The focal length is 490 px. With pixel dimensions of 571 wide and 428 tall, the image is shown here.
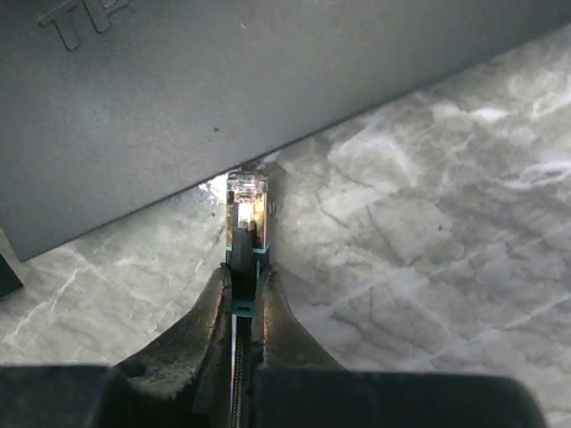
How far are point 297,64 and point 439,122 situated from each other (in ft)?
0.149

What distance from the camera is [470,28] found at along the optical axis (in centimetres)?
10.4

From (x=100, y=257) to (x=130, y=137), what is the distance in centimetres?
5.6

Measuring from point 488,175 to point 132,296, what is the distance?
118 millimetres

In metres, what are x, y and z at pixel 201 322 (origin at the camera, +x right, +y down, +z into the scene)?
(-0.017, 0.022, 0.098)

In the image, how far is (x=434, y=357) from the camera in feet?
0.489

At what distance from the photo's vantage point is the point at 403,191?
0.140 m

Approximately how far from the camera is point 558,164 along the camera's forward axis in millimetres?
131

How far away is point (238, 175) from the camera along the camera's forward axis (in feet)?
0.460

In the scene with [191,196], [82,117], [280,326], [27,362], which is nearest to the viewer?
[280,326]

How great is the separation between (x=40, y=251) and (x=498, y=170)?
0.130m

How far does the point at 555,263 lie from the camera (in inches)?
5.39

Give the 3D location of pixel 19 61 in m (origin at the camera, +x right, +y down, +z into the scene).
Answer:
(-0.070, -0.040, 0.124)

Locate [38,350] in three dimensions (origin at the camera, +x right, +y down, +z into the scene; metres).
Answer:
(-0.092, 0.051, 0.175)

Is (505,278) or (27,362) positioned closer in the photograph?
(505,278)

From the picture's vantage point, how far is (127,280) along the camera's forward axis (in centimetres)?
16.2

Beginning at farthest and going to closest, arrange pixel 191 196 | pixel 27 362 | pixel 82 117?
pixel 27 362 > pixel 191 196 > pixel 82 117

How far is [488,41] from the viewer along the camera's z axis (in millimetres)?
104

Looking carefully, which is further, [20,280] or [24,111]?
[20,280]

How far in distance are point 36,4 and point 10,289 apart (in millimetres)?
97

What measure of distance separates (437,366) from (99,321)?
0.114 m

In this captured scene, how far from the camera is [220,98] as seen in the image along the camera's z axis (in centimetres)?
11.8

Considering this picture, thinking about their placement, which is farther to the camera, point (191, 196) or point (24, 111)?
point (191, 196)
